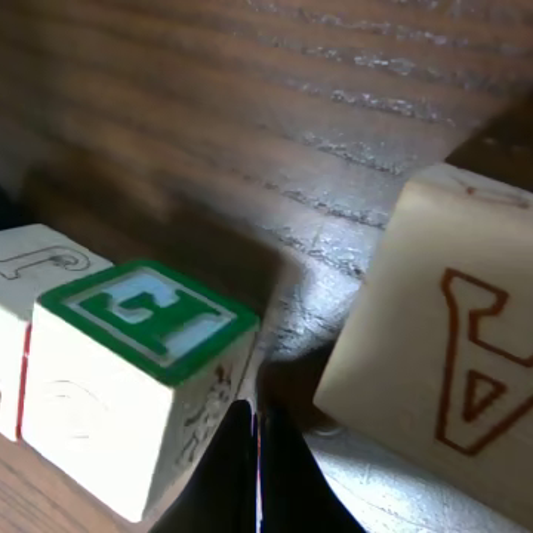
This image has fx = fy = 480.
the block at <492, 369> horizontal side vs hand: Right.
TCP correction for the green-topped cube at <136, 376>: Left: 0.6 in / up: 1.1 in.
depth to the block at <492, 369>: 1.9 in.
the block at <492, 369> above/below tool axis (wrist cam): Up: 1.6 in.
